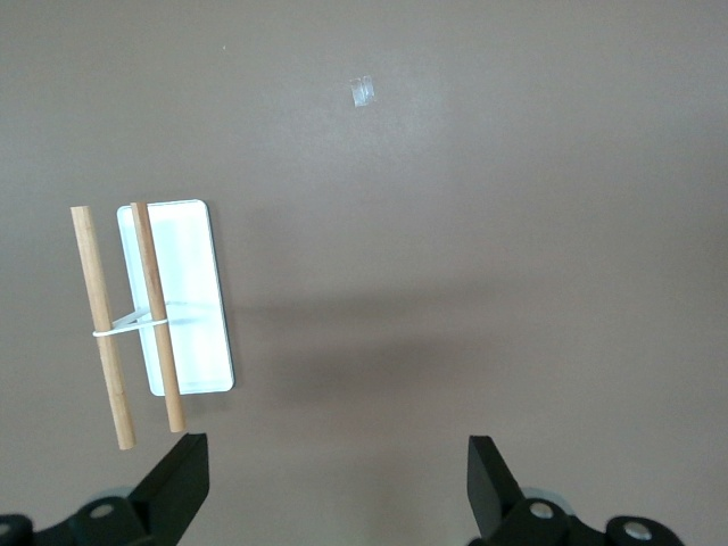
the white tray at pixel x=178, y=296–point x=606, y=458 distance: 59.0 centimeters.
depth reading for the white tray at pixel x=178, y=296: 53.5 centimeters.
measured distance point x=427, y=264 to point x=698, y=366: 37.3 centimeters.
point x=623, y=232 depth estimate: 52.4 centimeters.
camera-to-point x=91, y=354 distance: 55.4 centimeters.
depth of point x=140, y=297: 53.6 centimeters.
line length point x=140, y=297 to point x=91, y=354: 10.4 centimeters.
